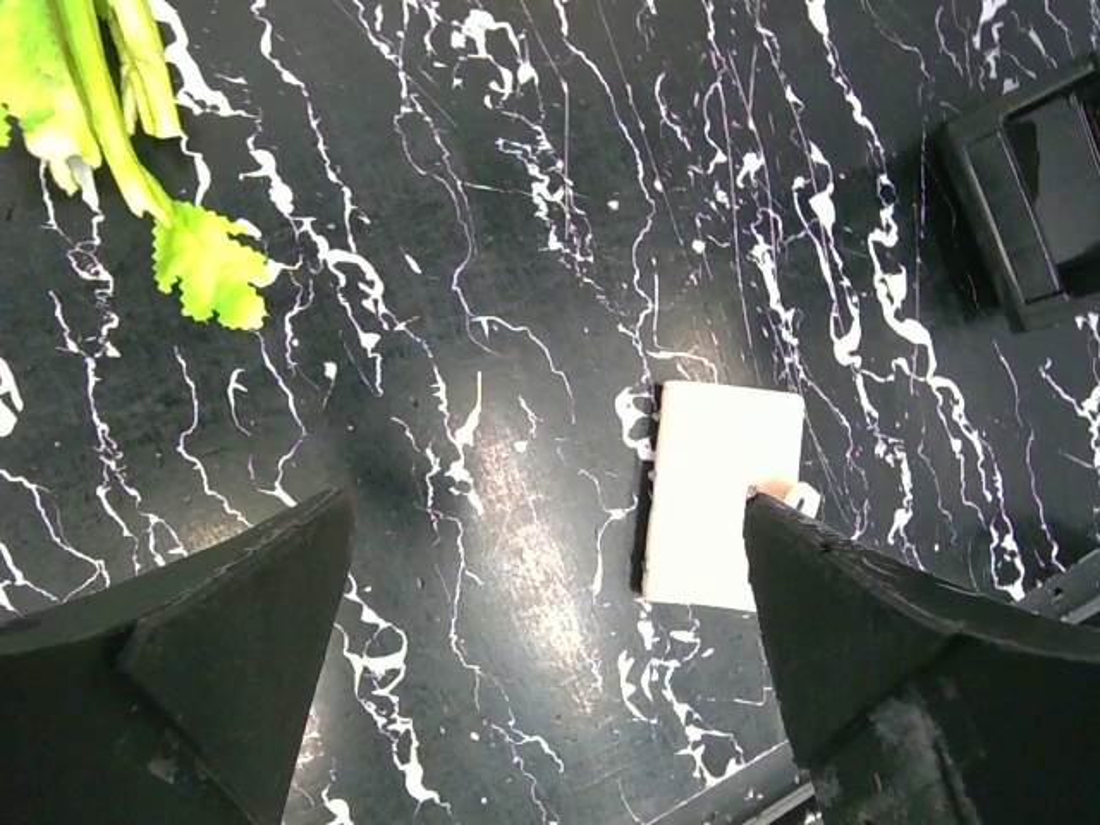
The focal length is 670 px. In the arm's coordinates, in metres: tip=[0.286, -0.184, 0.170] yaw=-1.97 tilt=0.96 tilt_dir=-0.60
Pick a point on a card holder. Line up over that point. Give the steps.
Card holder: at (722, 495)
Where the gripper would land: (447, 481)
Error right in the image ≈ 0.130 m
Error up in the image ≈ -0.006 m
Image right, in the arm's axes = (cos(yaw), sin(yaw)) = (cos(-1.97), sin(-1.97)) = (-0.389, -0.921)
Image up, in the arm's axes = (-sin(yaw), cos(yaw)) = (0.921, -0.389)
Move = error right × image right + error up × image up = 0.130 × (-0.389, -0.921) + (-0.006) × (0.921, -0.389) = (-0.056, -0.117) m
Goal = tip + move = (0.286, -0.184) + (-0.056, -0.117) = (0.230, -0.301) m
Distance to move = √((-0.056)² + (-0.117)²) = 0.130 m
Already lined up (within 0.02 m)? 0.130 ≥ 0.02, so no
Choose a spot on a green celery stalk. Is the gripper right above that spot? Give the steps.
Green celery stalk: at (103, 103)
Where the gripper would land: (447, 481)
Error right in the image ≈ -0.133 m
Error up in the image ≈ 0.137 m
Image right, in the arm's axes = (cos(yaw), sin(yaw)) = (cos(-1.97), sin(-1.97)) = (-0.389, -0.921)
Image up, in the arm's axes = (-sin(yaw), cos(yaw)) = (0.921, -0.389)
Move = error right × image right + error up × image up = -0.133 × (-0.389, -0.921) + 0.137 × (0.921, -0.389) = (0.178, 0.069) m
Goal = tip + move = (0.286, -0.184) + (0.178, 0.069) = (0.464, -0.115) m
Distance to move = √(0.178² + 0.069²) = 0.191 m
Lined up (within 0.02 m)? 0.191 ≥ 0.02, so no
